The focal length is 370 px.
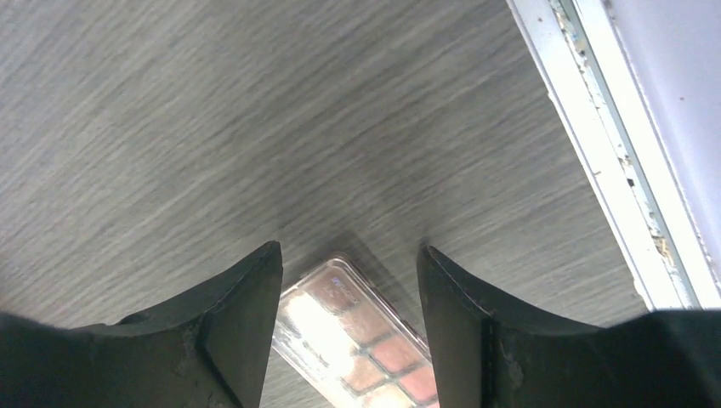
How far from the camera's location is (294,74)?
5.22 inches

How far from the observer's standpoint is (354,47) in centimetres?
12.7

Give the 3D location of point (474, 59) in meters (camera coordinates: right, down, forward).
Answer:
(0.040, -0.051, 0.124)

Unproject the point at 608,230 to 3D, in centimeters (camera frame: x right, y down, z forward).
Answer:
(9.7, 0.9, 14.1)

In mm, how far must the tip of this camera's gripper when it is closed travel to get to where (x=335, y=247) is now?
9

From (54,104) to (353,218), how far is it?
0.425ft

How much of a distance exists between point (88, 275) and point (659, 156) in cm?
24.9

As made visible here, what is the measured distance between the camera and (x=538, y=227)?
14.3cm

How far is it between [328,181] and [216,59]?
61mm

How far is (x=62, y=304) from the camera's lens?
186 mm

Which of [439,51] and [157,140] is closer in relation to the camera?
[439,51]

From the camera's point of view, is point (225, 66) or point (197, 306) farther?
point (225, 66)

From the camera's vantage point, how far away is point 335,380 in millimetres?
172

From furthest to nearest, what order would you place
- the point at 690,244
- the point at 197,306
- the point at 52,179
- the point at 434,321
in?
the point at 52,179 > the point at 690,244 > the point at 434,321 > the point at 197,306

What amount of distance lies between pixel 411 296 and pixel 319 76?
9.8 centimetres

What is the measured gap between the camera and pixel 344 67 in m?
0.13

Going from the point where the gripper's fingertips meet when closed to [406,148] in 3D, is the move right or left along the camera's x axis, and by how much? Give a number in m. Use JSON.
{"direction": "right", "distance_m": 0.022}

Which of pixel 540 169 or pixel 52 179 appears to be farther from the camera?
pixel 52 179

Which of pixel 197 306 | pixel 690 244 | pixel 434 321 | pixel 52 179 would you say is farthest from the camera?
pixel 52 179

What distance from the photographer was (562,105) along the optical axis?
127 mm

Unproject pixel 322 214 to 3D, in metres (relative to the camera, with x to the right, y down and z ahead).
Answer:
(-0.014, 0.002, 0.151)

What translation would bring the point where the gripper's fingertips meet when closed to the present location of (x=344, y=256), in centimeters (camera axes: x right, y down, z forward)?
(-0.2, 0.2, 0.8)

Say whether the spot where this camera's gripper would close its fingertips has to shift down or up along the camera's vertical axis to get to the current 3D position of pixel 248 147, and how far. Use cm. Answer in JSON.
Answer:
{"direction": "up", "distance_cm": 4.2}

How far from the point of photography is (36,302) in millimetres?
187

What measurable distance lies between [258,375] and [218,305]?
4.2 cm

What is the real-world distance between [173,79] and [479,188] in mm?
123

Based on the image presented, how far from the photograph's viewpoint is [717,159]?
0.420ft
